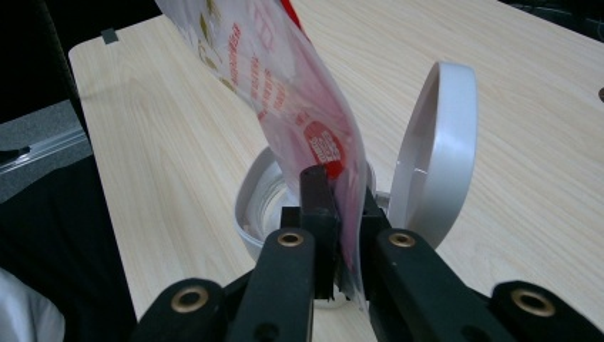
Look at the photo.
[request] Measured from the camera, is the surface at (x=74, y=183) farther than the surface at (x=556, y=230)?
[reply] Yes
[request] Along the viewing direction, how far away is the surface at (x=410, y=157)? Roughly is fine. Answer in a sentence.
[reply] The z-distance from the camera to the surface at (x=410, y=157) is 6 inches.
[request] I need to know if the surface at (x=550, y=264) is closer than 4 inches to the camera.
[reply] No
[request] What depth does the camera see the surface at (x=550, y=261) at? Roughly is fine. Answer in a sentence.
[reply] In camera coordinates, the surface at (x=550, y=261) has a depth of 9 inches.
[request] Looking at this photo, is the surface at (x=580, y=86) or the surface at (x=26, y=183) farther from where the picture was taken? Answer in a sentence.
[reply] Of the surface at (x=580, y=86) and the surface at (x=26, y=183), the camera is farther from the surface at (x=26, y=183).
